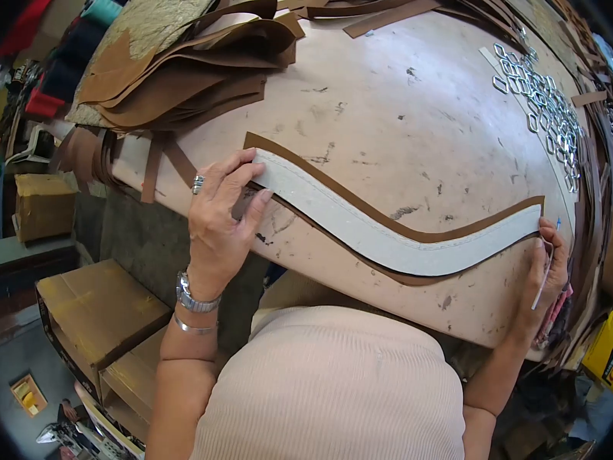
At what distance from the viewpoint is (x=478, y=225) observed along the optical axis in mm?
198

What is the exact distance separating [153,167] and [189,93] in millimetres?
102

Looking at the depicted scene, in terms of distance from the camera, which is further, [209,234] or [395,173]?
[395,173]

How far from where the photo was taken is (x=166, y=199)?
0.772ft

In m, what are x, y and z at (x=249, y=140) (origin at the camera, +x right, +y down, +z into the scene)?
(-0.057, -0.089, 0.217)

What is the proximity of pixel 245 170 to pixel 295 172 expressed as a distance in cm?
4.7

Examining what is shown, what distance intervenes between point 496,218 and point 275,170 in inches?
9.51

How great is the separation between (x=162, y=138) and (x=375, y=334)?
0.320 meters

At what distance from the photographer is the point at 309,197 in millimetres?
217

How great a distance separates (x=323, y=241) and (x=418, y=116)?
0.158m

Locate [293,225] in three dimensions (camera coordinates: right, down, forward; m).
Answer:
(-0.013, -0.004, 0.224)

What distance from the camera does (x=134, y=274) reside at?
1.093m

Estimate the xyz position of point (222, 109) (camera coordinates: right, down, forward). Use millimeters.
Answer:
(-89, -127, 214)

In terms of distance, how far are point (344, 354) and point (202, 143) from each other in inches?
10.20

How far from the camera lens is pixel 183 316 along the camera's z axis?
0.229 metres

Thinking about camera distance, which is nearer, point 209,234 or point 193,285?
point 209,234

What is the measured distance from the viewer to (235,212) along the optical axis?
0.216 metres

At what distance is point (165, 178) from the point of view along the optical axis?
0.764ft

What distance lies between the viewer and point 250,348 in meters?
0.222

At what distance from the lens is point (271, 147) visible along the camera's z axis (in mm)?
216
